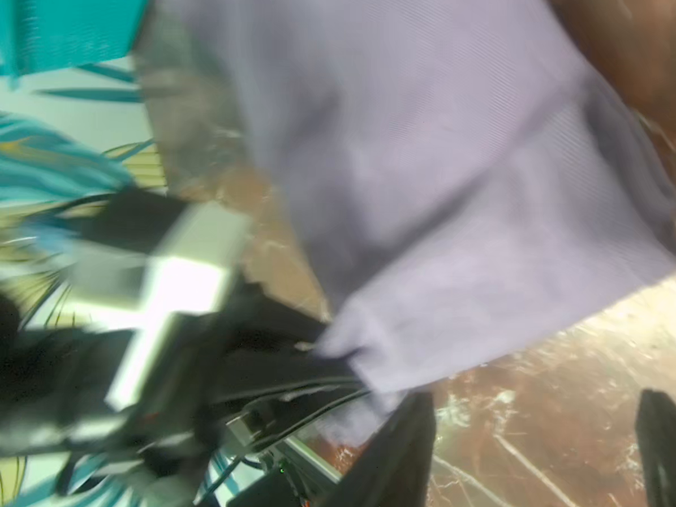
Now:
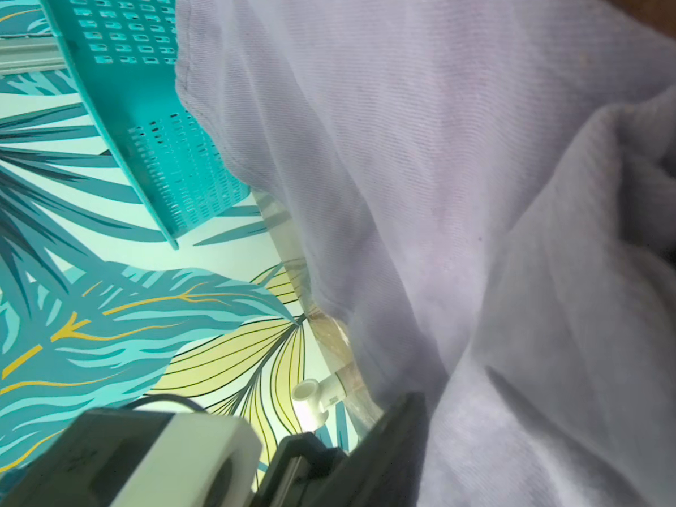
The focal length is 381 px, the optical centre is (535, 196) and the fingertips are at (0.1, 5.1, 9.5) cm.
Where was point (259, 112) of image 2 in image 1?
out of view
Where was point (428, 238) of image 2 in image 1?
[393, 123]
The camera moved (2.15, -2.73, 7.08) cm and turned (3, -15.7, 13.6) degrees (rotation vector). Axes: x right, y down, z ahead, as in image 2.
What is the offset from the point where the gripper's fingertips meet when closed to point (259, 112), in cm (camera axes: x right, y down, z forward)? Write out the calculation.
Match in image 1: out of view, so can't triangulate
Depth by eye ≈ 20.7 cm
Right of the camera ≈ -15.0 cm
Down from the camera ≈ -4.2 cm
Offset = (right, down, depth) − fingertips = (-15.0, -4.2, 20.7) − (0.1, 5.1, 9.5) = (-15.1, -9.3, 11.2) cm
Would closing now pinch that exact spot? no
